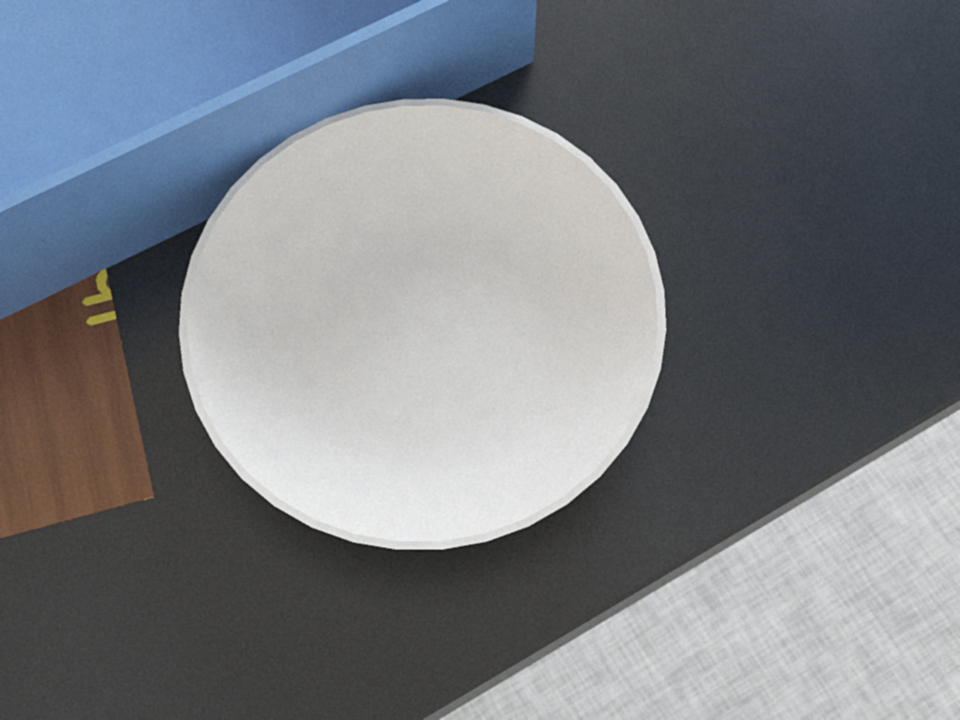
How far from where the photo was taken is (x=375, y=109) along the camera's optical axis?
1.993 feet

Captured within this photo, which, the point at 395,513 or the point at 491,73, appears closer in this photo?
the point at 395,513

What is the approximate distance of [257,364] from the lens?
1.949 ft

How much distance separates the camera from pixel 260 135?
0.594 metres

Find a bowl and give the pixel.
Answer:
[422,324]

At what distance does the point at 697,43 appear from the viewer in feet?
2.160

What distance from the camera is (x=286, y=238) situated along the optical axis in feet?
2.005

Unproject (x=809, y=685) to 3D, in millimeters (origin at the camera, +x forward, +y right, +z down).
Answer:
(1450, 317, 313)

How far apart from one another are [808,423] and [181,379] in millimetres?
251

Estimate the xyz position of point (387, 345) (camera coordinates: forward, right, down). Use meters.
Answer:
(0.606, -0.037, -0.006)

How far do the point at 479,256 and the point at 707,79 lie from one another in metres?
0.131

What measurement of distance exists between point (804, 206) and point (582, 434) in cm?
14.4

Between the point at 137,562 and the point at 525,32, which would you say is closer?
the point at 137,562

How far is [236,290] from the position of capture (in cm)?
59.8

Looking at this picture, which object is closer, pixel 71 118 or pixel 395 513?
pixel 395 513

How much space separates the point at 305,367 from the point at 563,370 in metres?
0.103

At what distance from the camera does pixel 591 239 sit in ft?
1.982

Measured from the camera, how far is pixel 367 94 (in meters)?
0.608
